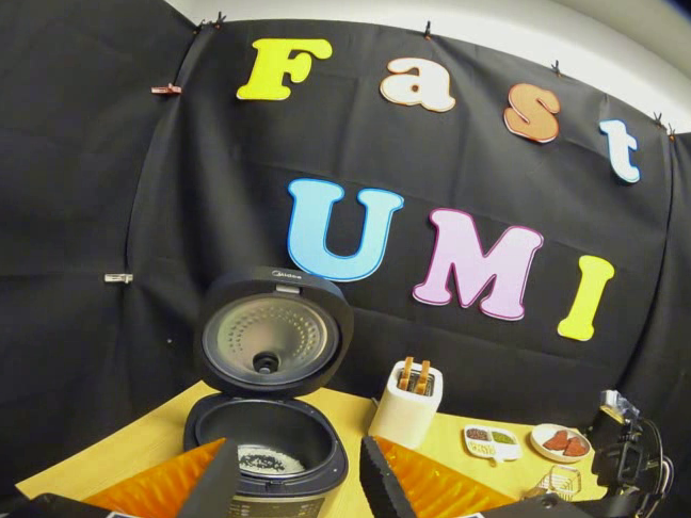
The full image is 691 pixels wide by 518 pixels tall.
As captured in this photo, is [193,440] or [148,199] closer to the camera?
[193,440]

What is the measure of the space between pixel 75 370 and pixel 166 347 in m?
0.35

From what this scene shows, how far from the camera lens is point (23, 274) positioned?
1.880ft

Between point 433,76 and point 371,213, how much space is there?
23.01 inches

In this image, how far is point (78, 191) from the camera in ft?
2.38

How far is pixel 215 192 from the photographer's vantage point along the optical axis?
1016mm

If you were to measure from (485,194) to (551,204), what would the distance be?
0.23 metres

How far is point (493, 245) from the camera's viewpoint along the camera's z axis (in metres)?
0.96

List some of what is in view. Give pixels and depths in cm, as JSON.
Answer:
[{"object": "rice cooker", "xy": [303, 495], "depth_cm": 31.4}]

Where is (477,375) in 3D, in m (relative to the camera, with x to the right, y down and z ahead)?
(0.420, 0.400, 0.966)

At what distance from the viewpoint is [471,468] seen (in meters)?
0.60

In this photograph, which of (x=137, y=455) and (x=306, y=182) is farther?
(x=306, y=182)

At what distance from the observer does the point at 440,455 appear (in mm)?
646

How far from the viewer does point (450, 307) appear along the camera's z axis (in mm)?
976

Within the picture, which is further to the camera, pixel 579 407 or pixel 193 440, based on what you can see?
pixel 579 407

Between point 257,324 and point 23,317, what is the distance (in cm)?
68.3

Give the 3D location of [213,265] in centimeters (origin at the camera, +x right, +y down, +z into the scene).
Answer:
(-41.0, 2.0, 102.5)

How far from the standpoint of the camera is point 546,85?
89.4 cm
